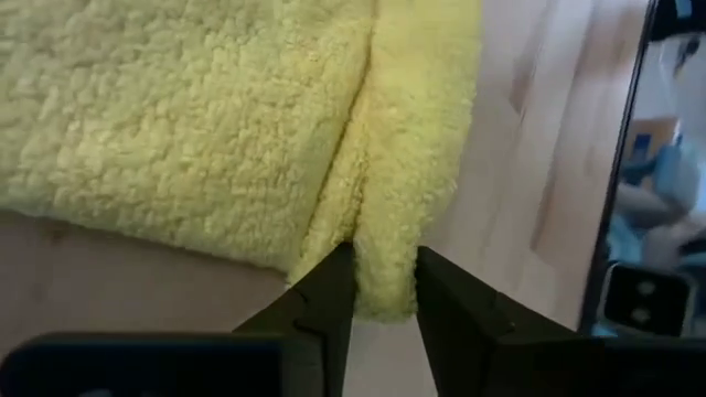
From this vantage point, how far off is the point at (451,107) in centimetres? Answer in a sentence.
Its depth is about 10.1 cm.
What's the distance from my viewpoint to the point at (260,207) in centimetres? Answer in a sentence.
It's about 9.2 cm away.
I'd like the distance from the camera to the point at (223,314). (Unit: centimetres) Answer in a sentence.
It's 9.7 cm away.
Report the point-to-point distance between the point at (29,24) and the point at (260,207). (Unit: centimetres) Tell me briefly.
About 5.7 cm, straight-line.
How far is the point at (222,221) from me, looking through this camera in centimetres? Tell me briefly.
Approximately 8.7 cm.
Tell me how far into the scene the point at (253,191) sits, measured from the camera. (Unit: centimetres) Tell me briefly.
Somewhere near 9.1 cm.
